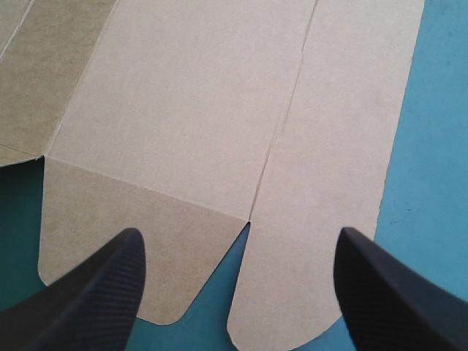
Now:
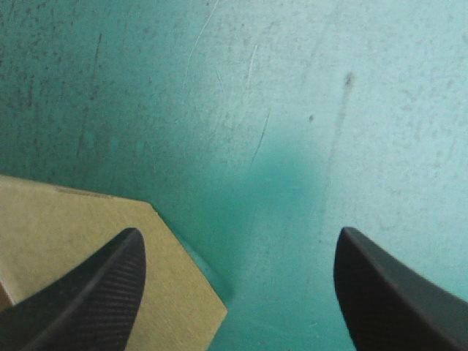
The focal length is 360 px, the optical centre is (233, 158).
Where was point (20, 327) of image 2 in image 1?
on the gripper
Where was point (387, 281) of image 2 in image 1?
on the gripper
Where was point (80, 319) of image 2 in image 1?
on the gripper
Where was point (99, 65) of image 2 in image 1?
out of view
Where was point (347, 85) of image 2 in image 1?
out of view
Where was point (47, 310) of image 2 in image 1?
on the gripper
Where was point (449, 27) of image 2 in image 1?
out of view
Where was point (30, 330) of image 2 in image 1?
on the gripper
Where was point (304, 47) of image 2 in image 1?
out of view
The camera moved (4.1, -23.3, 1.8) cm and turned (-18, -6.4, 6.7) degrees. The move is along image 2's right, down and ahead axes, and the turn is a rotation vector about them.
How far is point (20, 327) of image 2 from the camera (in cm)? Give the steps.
Same point in image 1: it moves with the camera, so can't triangulate
Estimated depth ≈ 6.7 cm
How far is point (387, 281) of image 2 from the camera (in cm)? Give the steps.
Same point in image 1: it moves with the camera, so can't triangulate
Estimated depth ≈ 8.5 cm
